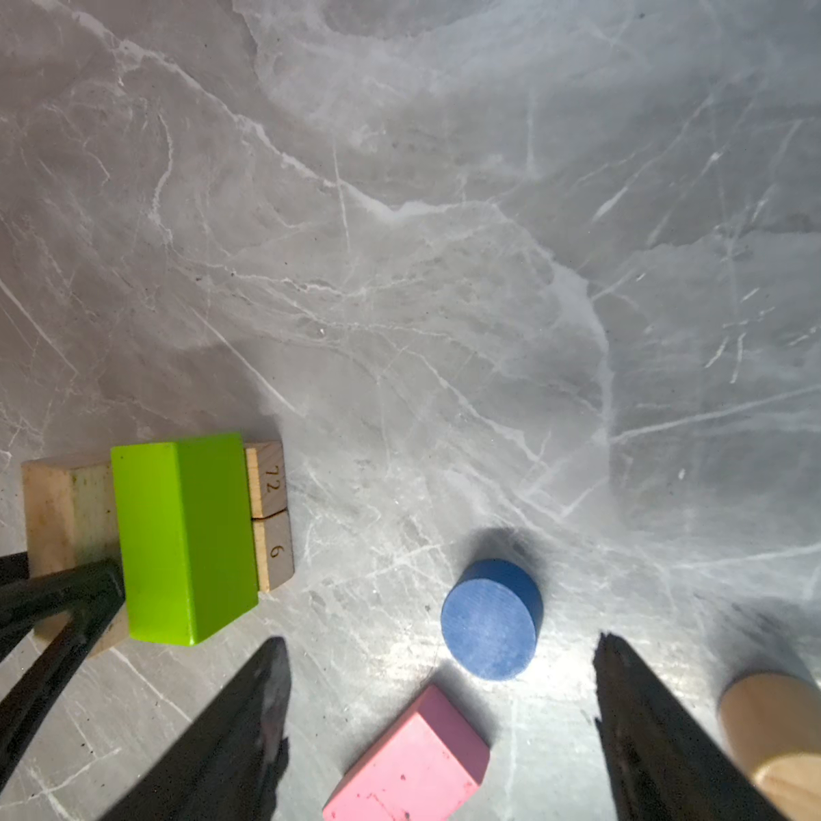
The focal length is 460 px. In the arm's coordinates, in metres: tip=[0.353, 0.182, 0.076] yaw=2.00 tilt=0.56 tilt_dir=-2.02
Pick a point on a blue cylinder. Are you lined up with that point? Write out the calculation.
Blue cylinder: pixel (492, 611)
Spot straight below the gripper: (504, 558)
Offset right in the image ≈ -0.002 m
Offset up in the image ≈ -0.012 m
Image right, in the arm's axes = (cos(yaw), sin(yaw)) = (cos(2.00), sin(2.00)) = (-0.416, 0.909)
Image up, in the arm's axes = (-sin(yaw), cos(yaw)) = (-0.909, -0.416)
Move = offset right × image right + offset up × image up = -0.002 × (-0.416, 0.909) + (-0.012) × (-0.909, -0.416) = (0.012, 0.003) m
Target = tip + move = (0.353, 0.182) + (0.012, 0.003) = (0.365, 0.185) m
Length of the move = √(0.012² + 0.003²) = 0.012 m
Lined up (within 0.02 m)? 0.012 < 0.02, so yes
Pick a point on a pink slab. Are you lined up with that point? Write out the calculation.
Pink slab: pixel (419, 771)
Spot straight below the gripper: (504, 558)
Offset right in the image ≈ -0.027 m
Offset up in the image ≈ -0.068 m
Image right, in the arm's axes = (cos(yaw), sin(yaw)) = (cos(2.00), sin(2.00)) = (-0.416, 0.909)
Image up, in the arm's axes = (-sin(yaw), cos(yaw)) = (-0.909, -0.416)
Move = offset right × image right + offset up × image up = -0.027 × (-0.416, 0.909) + (-0.068) × (-0.909, -0.416) = (0.073, 0.004) m
Target = tip + move = (0.353, 0.182) + (0.073, 0.004) = (0.426, 0.186) m
Length of the move = √(0.073² + 0.004²) = 0.073 m
Lined up (within 0.02 m)? 0.073 ≥ 0.02, so no
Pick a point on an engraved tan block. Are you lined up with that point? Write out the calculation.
Engraved tan block: pixel (274, 545)
Spot straight below the gripper: (504, 558)
Offset right in the image ≈ -0.088 m
Offset up in the image ≈ -0.005 m, ignoring height (the point only appears above the landing spot because of the viewpoint)
Image right, in the arm's axes = (cos(yaw), sin(yaw)) = (cos(2.00), sin(2.00)) = (-0.416, 0.909)
Image up, in the arm's axes = (-sin(yaw), cos(yaw)) = (-0.909, -0.416)
Move = offset right × image right + offset up × image up = -0.088 × (-0.416, 0.909) + (-0.005) × (-0.909, -0.416) = (0.041, -0.078) m
Target = tip + move = (0.353, 0.182) + (0.041, -0.078) = (0.394, 0.104) m
Length of the move = √(0.041² + (-0.078)²) = 0.088 m
Lined up (within 0.02 m)? 0.088 ≥ 0.02, so no
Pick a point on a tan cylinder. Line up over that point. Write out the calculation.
Tan cylinder: pixel (798, 757)
Spot straight below the gripper: (504, 558)
Offset right in the image ≈ 0.072 m
Offset up in the image ≈ -0.024 m
Image right, in the arm's axes = (cos(yaw), sin(yaw)) = (cos(2.00), sin(2.00)) = (-0.416, 0.909)
Image up, in the arm's axes = (-sin(yaw), cos(yaw)) = (-0.909, -0.416)
Move = offset right × image right + offset up × image up = 0.072 × (-0.416, 0.909) + (-0.024) × (-0.909, -0.416) = (-0.008, 0.075) m
Target = tip + move = (0.353, 0.182) + (-0.008, 0.075) = (0.345, 0.257) m
Length of the move = √((-0.008)² + 0.075²) = 0.075 m
Lined up before moving (within 0.02 m)? 0.075 ≥ 0.02, so no
